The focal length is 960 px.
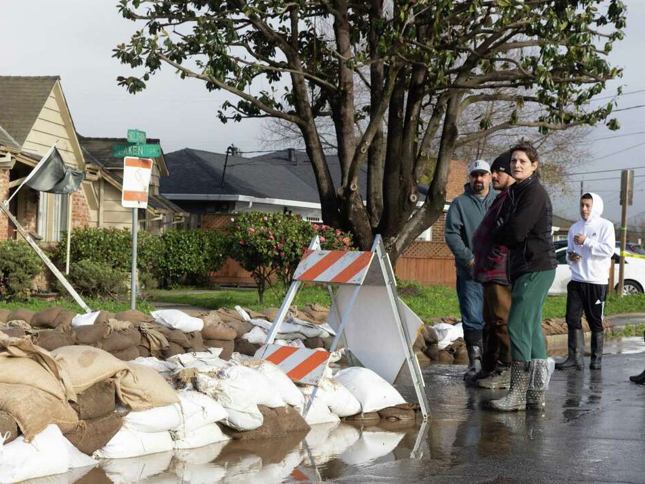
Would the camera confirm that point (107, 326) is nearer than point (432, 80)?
Yes

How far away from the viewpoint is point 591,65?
59.6 ft

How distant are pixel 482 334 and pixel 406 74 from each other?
11.5 m

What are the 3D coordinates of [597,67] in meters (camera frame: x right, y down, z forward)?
(5.21, -3.31, 18.31)

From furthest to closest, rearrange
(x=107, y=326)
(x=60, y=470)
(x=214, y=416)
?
(x=107, y=326), (x=214, y=416), (x=60, y=470)

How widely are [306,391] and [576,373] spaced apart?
432 cm

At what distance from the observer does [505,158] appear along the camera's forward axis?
27.6ft

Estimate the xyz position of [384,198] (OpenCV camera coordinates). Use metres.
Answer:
(1.36, -0.96, 20.95)

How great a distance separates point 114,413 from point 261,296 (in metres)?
10.6

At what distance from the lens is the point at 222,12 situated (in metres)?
18.9

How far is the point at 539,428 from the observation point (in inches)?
274

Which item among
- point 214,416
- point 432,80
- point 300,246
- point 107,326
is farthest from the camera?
point 432,80

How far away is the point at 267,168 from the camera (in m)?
42.6

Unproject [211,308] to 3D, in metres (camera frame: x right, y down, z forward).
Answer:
(-1.90, 1.14, 16.42)

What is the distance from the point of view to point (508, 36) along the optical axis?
18.9 meters

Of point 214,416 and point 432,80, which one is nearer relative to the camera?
point 214,416

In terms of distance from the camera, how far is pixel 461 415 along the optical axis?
7.48 m

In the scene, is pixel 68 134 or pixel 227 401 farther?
pixel 68 134

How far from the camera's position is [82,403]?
19.1 feet

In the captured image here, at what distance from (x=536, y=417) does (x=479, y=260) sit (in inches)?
60.2

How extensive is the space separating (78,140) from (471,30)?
32.5 feet

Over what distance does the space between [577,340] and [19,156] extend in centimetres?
1248

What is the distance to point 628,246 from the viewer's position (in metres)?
27.1
